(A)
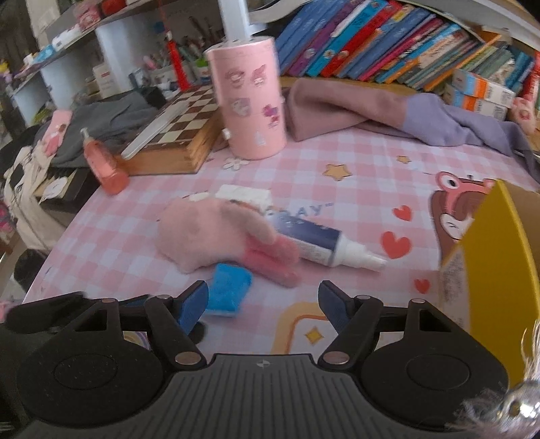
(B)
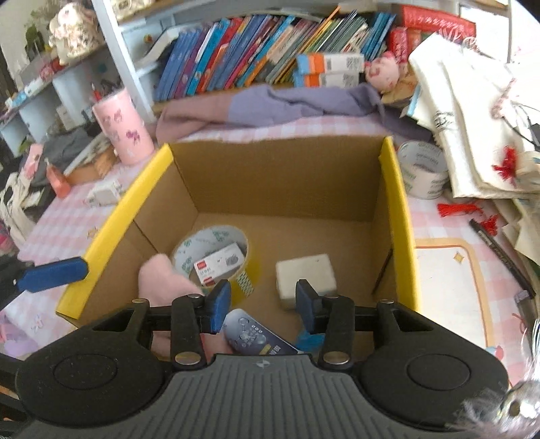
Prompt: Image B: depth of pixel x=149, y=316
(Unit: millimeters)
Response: around 82 mm

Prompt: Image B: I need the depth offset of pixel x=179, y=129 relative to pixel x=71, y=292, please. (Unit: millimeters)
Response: around 355 mm

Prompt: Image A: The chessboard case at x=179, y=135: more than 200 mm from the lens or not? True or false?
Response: true

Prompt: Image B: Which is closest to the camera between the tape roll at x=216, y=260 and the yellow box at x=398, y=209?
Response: the yellow box

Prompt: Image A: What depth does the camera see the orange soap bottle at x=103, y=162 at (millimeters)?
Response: around 321 mm

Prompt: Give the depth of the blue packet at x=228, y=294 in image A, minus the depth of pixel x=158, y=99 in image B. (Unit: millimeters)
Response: -427 mm

